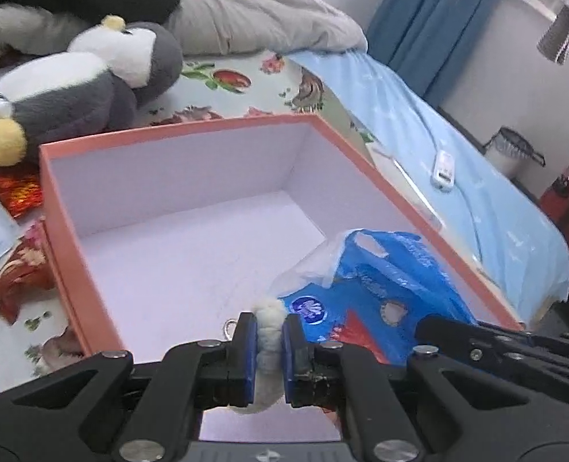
Find which of pixel 508,178 and pixel 364,56 lies farther from the camera.
Answer: pixel 508,178
Let me know the depth of pixel 76,117. In meters, please. Digits only.
Answer: 0.398
What distance is pixel 429,81 from the camera at? In meters, please. Digits only.
Answer: 2.349
Would pixel 473,99 be farther from the viewpoint than pixel 350,366?
Answer: Yep
What's the distance to pixel 451,457 from the camera position? In meters, please. Digits only.
Answer: 0.056
Between pixel 508,178 and pixel 473,99, how far is it? In meters, please. Digits only.
Answer: 0.554
What's the spatial distance between pixel 429,81 and pixel 76,117? In meters, please. Digits only.
Answer: 2.357
